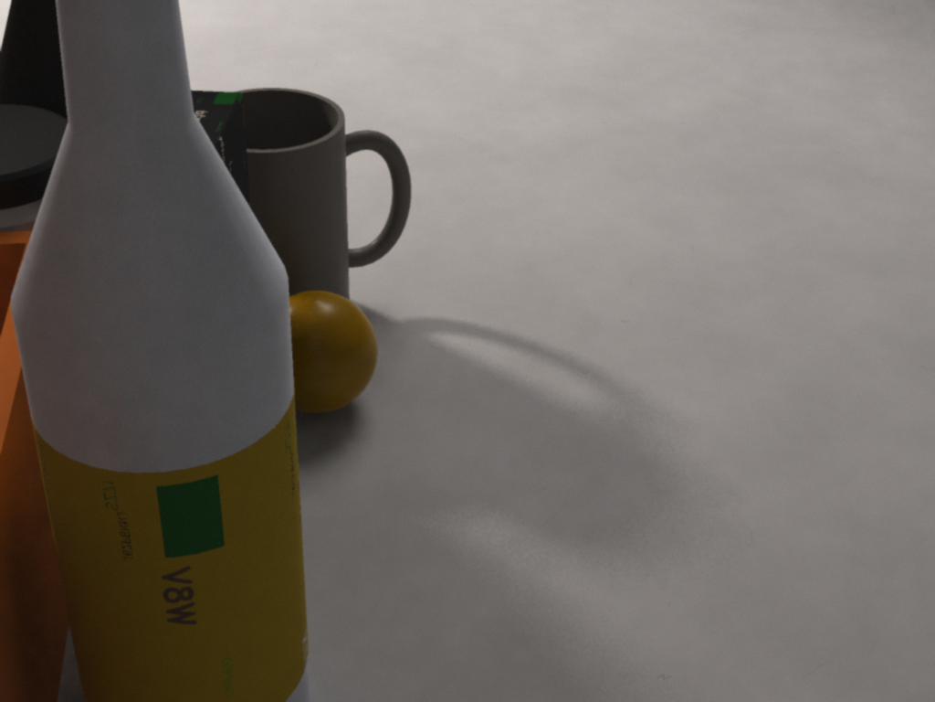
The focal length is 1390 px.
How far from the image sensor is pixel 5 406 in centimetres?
45.0

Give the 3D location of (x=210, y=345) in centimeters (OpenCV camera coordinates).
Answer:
(-6.7, -0.2, 36.2)

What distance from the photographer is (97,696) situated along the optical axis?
440 mm

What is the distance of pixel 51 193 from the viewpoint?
359mm

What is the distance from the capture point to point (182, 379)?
1.190 feet

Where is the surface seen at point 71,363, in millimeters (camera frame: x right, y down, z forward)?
(-103, 3, 360)

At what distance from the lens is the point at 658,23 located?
1.087 meters

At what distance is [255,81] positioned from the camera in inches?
38.26

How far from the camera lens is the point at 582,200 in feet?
2.744

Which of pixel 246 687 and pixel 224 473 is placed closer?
pixel 224 473

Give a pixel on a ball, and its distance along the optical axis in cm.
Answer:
(330, 351), 61.7 cm

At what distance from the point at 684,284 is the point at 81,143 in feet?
1.517

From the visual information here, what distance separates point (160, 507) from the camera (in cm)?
38.4

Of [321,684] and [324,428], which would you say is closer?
[321,684]

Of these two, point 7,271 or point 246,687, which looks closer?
point 246,687

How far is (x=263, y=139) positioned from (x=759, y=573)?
1.071ft

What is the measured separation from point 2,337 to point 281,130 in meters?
0.250

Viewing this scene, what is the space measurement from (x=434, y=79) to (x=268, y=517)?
0.624 meters
